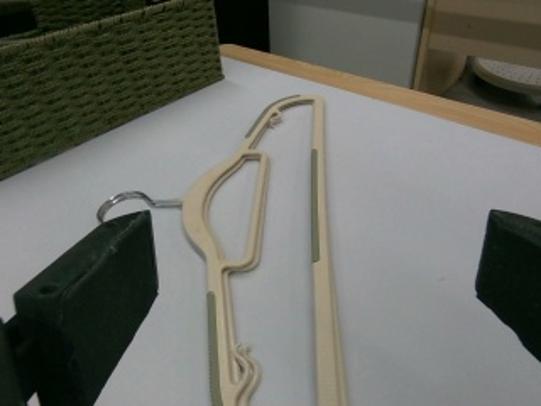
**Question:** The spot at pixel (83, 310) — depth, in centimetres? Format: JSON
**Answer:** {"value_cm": 6.6}

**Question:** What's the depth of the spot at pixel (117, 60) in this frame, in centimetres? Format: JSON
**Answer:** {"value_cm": 43.7}

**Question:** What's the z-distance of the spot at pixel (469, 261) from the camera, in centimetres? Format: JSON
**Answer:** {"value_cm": 26.8}

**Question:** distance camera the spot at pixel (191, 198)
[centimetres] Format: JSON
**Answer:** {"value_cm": 34.4}

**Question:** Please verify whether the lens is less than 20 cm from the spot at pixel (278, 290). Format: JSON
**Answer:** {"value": false}

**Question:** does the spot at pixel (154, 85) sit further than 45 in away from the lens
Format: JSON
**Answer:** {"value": false}

